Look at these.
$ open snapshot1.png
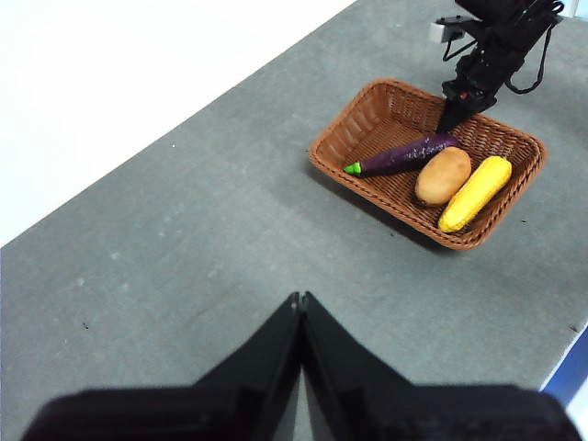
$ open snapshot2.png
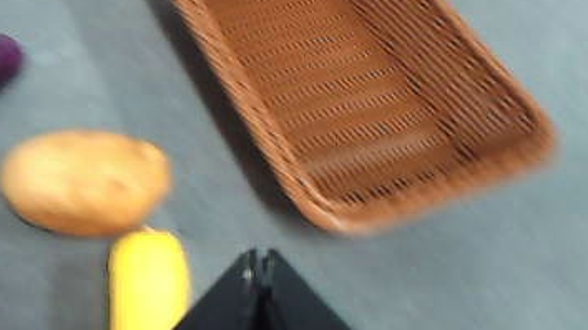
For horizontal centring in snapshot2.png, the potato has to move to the right.
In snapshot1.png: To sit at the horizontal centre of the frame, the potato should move left.
